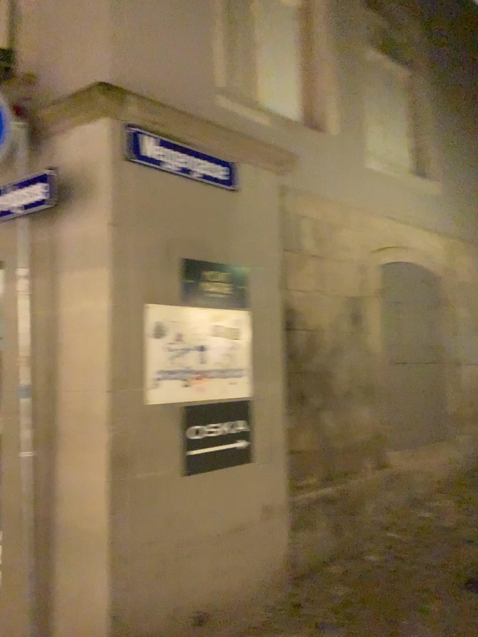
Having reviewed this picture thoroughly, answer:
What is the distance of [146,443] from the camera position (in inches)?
114

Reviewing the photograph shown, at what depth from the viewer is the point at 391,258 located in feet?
15.9

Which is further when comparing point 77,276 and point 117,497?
point 77,276

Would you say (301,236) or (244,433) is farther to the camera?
(301,236)

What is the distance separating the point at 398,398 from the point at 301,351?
4.46ft

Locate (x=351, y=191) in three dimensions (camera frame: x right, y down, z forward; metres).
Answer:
(0.97, -1.03, 4.55)

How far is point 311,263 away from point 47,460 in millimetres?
2305

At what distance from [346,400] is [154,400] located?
73.4 inches

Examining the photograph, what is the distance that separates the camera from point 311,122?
4645mm

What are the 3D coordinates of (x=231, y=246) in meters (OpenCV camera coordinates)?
(-0.04, -0.42, 3.45)

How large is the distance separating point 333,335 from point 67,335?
207 centimetres

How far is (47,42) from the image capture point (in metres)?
3.59

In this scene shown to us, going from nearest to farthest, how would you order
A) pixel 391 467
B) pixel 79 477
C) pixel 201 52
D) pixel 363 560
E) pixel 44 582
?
pixel 79 477
pixel 44 582
pixel 201 52
pixel 363 560
pixel 391 467

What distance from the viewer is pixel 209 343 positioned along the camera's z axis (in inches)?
128

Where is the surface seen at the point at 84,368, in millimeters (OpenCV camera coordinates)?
(-862, 319, 2994)

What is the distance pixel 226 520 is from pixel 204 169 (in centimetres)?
215

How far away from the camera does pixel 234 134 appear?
3529 mm

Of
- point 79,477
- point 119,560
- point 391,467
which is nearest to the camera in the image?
point 119,560

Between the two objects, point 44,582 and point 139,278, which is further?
point 44,582

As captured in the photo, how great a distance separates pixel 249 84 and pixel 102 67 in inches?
47.4

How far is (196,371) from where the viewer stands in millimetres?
3166

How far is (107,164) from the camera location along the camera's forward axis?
9.66 feet

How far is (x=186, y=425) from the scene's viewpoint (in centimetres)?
308
